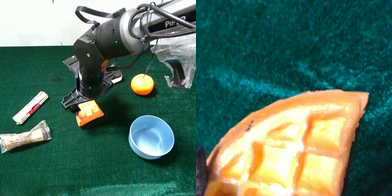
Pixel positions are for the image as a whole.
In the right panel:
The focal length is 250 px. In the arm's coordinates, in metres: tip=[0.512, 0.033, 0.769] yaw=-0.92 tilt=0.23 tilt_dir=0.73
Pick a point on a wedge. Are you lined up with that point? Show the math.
Wedge: pixel (297, 143)
Where the gripper would land: (298, 160)
Error right in the image ≈ -0.001 m
Error up in the image ≈ 0.008 m
Image right, in the arm's axes = (cos(yaw), sin(yaw)) = (cos(-0.92), sin(-0.92)) = (0.606, -0.796)
Image up, in the arm's axes = (-sin(yaw), cos(yaw)) = (0.796, 0.606)
Move = error right * image right + error up * image up = -0.001 * (0.606, -0.796) + 0.008 * (0.796, 0.606) = (0.006, 0.006) m
New position = tip + move = (0.512, 0.033) + (0.006, 0.006) = (0.518, 0.039) m
Distance to move = sqrt(0.006^2 + 0.006^2) = 0.008 m
Lined up (within 0.02 m)? 0.008 < 0.02, so yes
